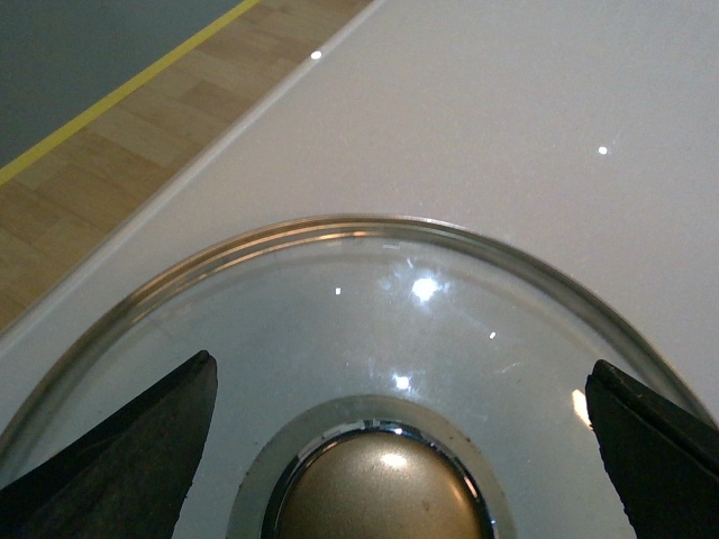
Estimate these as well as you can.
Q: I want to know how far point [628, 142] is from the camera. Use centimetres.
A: 24.9
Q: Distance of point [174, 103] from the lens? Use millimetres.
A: 1440
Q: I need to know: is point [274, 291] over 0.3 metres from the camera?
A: No.
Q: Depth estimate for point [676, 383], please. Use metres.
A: 0.161
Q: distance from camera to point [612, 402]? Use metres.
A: 0.090
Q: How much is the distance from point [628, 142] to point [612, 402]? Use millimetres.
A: 213
